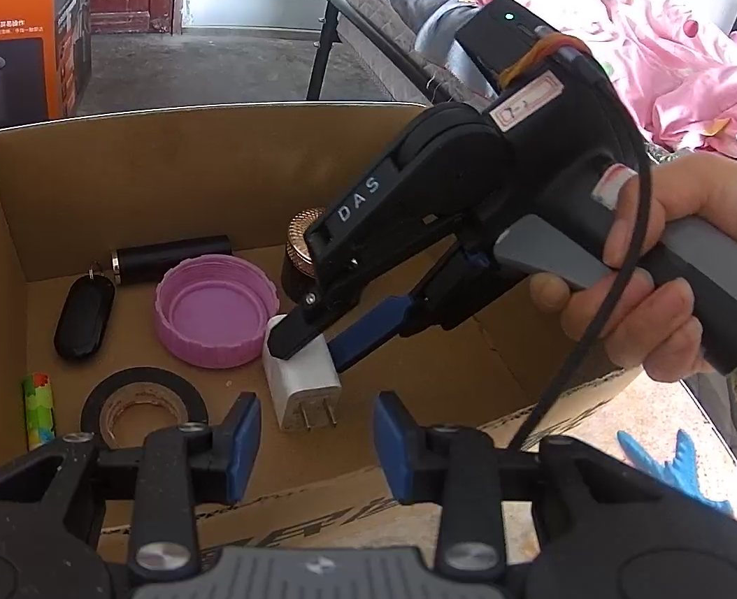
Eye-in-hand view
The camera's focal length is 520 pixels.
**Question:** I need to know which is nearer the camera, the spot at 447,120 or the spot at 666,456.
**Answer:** spot at 447,120

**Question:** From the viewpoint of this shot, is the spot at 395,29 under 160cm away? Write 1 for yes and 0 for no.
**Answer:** 1

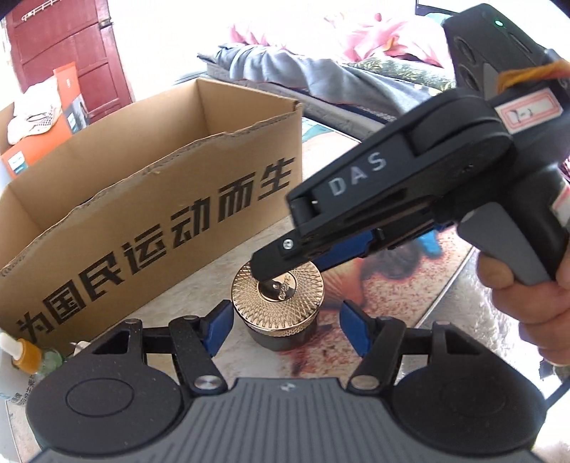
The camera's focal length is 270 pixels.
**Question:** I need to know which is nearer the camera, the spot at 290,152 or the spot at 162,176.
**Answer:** spot at 162,176

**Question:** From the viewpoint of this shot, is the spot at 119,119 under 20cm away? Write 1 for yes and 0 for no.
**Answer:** 0

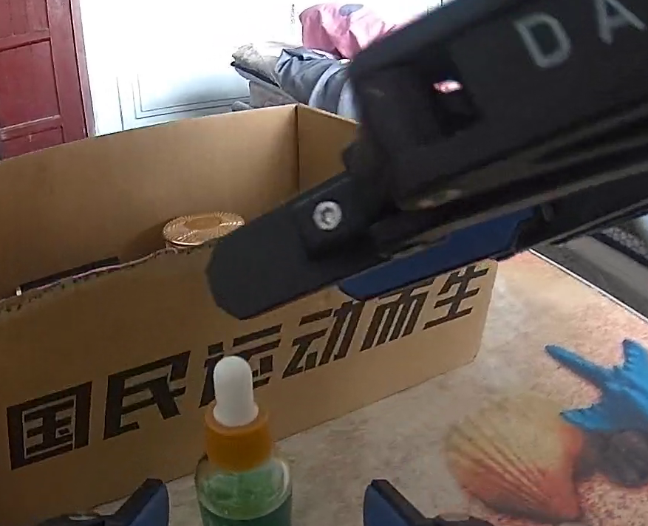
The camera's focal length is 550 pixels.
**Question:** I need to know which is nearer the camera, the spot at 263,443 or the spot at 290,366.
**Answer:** spot at 263,443

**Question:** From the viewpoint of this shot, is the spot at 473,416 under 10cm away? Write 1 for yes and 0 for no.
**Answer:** 0

